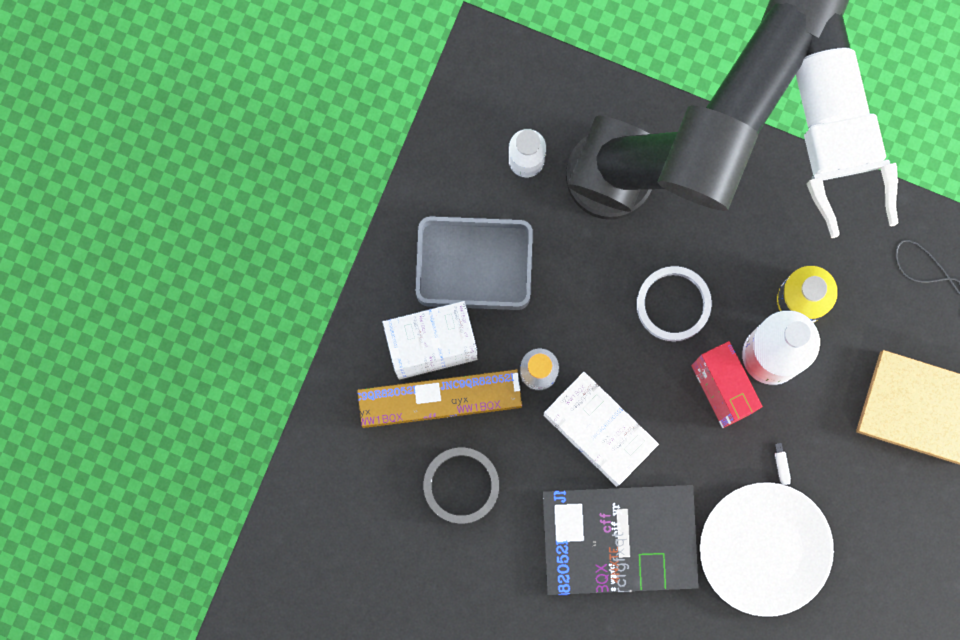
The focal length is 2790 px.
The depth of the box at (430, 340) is 3.4 m.
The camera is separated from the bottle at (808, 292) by 3.4 m.
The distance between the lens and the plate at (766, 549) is 3.5 m.
